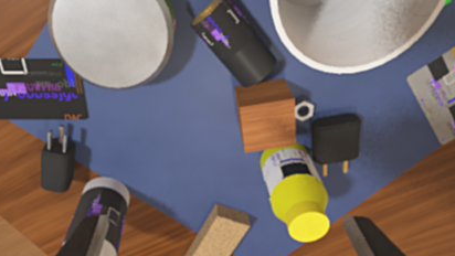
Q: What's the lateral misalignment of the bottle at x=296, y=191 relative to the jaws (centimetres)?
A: Maybe 6.6 centimeters to the right.
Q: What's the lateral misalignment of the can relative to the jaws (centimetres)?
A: Maybe 6.7 centimeters to the left.
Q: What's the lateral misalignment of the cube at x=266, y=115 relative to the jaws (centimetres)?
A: Maybe 4.3 centimeters to the right.
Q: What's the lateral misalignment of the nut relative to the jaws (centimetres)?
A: Maybe 8.5 centimeters to the right.
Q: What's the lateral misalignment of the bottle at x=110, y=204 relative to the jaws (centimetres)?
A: Maybe 8.8 centimeters to the left.
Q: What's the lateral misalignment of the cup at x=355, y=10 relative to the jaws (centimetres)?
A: Maybe 9.2 centimeters to the right.
